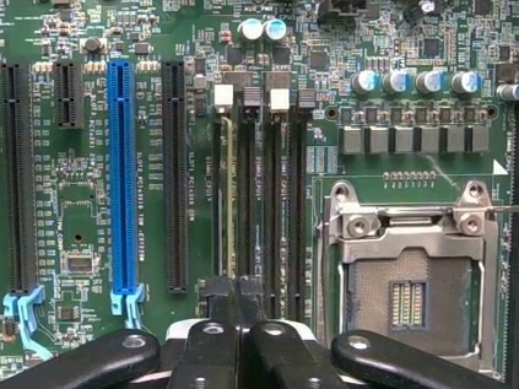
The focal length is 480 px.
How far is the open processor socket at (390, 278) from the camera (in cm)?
20.6
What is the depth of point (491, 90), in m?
0.198
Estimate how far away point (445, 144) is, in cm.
19.4
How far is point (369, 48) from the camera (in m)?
0.195
